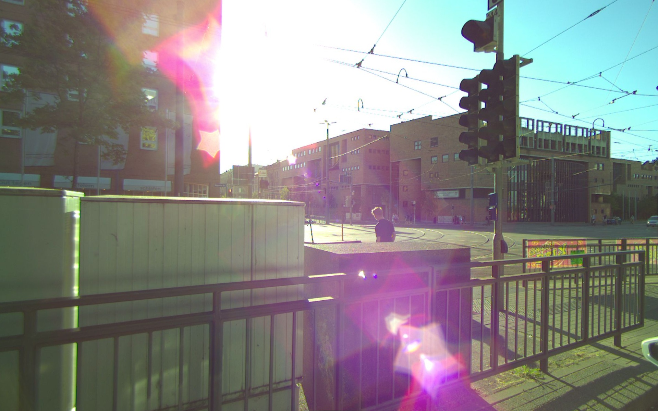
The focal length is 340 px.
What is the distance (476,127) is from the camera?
505cm

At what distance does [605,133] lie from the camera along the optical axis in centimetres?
7691

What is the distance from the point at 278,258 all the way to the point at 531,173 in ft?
222

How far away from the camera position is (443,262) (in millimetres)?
10403

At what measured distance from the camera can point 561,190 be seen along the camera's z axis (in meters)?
66.3

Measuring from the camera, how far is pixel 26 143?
18.2 meters

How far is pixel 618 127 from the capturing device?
1557 cm

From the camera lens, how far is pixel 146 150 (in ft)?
82.5

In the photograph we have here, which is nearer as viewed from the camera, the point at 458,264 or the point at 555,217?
the point at 458,264

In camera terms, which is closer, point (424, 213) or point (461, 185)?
point (461, 185)

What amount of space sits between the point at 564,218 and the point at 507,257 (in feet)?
222

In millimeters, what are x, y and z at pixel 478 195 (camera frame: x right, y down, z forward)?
(27046, -2160, 62221)

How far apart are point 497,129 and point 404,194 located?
7071cm

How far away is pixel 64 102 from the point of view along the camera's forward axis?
37.6ft

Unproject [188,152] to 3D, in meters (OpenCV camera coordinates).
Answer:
(-9.39, -3.51, 22.16)

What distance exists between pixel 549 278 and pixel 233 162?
1136 inches

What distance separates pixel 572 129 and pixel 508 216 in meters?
26.6

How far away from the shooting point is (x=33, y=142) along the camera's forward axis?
1834 centimetres

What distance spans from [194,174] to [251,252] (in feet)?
55.2

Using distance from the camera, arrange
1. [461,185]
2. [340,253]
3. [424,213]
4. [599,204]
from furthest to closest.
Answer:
[599,204], [424,213], [461,185], [340,253]

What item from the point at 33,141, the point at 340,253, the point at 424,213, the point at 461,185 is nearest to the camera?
the point at 340,253

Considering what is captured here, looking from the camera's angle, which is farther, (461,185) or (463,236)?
(461,185)

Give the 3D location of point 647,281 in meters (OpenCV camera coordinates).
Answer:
(6.79, 1.52, 7.26)
